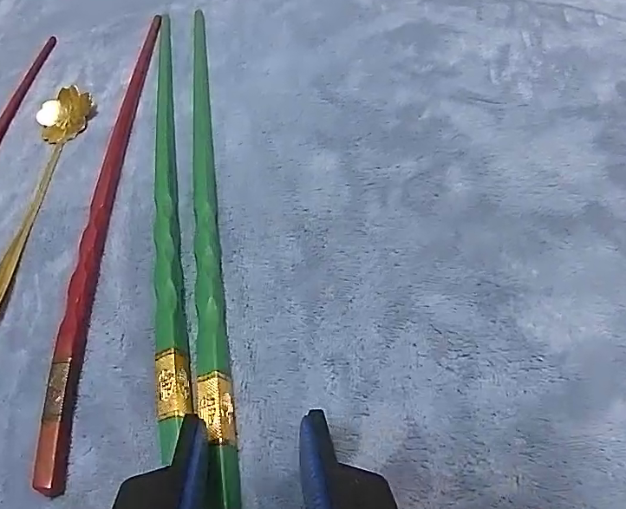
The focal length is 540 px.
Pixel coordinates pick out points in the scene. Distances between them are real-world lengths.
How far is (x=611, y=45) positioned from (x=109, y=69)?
23.9 centimetres

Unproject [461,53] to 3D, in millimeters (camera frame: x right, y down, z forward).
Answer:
(64, -85, 210)

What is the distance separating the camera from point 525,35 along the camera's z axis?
0.215 metres

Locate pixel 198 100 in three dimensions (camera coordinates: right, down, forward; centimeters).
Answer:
(-4.5, -6.3, 20.9)

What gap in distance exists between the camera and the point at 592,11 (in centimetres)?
22.7

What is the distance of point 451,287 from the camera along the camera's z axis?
146 millimetres

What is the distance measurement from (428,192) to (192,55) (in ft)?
0.440

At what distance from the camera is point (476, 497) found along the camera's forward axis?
0.369 feet

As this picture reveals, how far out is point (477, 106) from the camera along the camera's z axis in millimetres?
189

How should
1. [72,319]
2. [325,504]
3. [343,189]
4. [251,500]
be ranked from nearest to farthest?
[325,504]
[251,500]
[72,319]
[343,189]

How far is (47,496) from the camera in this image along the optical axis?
0.402 ft

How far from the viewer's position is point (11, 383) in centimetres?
14.5

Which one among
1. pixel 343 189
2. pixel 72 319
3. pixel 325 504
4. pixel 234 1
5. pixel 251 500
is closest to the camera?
pixel 325 504

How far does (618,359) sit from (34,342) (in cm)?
17.3

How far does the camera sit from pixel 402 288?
0.148m

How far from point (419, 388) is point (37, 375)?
0.112m

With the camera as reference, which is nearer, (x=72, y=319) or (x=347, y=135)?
(x=72, y=319)

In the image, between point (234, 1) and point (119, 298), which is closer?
point (119, 298)

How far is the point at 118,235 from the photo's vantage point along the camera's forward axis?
6.83 inches

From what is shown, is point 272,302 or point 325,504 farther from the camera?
point 272,302

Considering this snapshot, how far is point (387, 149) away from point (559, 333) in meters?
0.084

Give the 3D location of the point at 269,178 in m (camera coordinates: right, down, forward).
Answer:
(-0.014, -0.026, 0.180)

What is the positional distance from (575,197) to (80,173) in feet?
0.591
